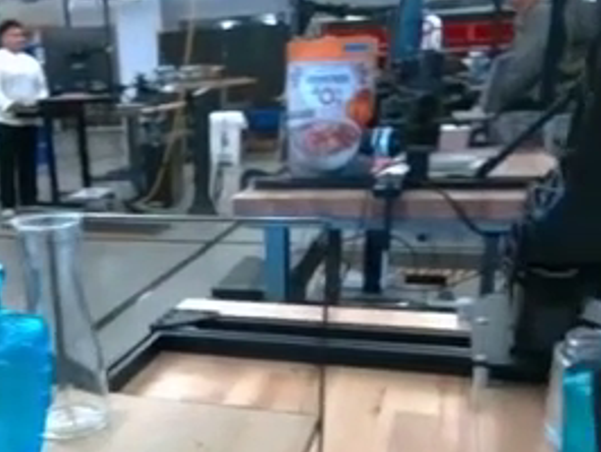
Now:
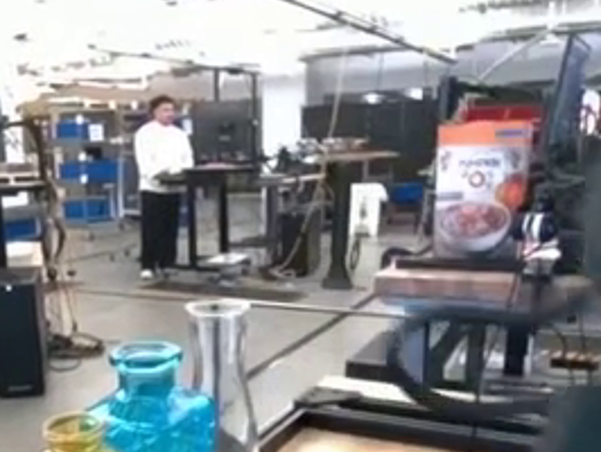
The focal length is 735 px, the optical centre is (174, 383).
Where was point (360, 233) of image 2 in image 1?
[222, 162]
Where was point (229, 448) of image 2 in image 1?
[76, 376]
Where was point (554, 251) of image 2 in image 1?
[403, 167]
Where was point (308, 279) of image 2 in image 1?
[173, 210]
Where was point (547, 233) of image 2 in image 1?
[395, 148]
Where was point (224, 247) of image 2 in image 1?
[87, 182]
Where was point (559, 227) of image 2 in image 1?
[405, 141]
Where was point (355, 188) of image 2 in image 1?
[215, 116]
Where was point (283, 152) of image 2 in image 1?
[140, 80]
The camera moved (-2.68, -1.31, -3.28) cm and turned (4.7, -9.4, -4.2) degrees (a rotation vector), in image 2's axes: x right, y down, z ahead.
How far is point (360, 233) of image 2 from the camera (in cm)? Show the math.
Same point in image 1: (222, 162)
Lens distortion: small
Without the rotation = (222, 162) rotated by (-4.7, 9.4, 4.2) degrees = (357, 230)
Parallax in x = 357 - 360 = -3 px, too small to triangulate
Estimated depth ~ 530.5 cm
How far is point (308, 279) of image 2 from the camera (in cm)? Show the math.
Same point in image 1: (173, 210)
Lens distortion: small
Without the rotation = (173, 210) rotated by (-4.7, 9.4, 4.2) degrees = (304, 275)
Parallax in x = 304 - 308 = -4 px, too small to triangulate
Estimated depth ~ 550.8 cm
